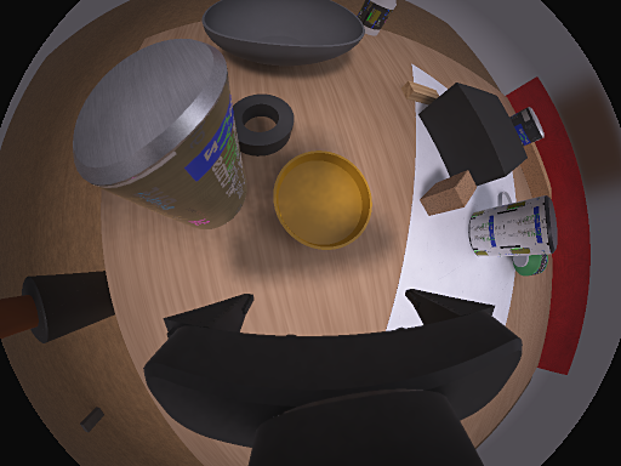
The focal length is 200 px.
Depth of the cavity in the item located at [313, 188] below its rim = 1 centimetre
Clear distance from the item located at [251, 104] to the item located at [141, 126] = 1 centimetre
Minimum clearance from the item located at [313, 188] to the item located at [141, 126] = 2 centimetres
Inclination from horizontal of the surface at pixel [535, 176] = 89 degrees
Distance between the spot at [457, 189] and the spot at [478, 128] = 9 centimetres
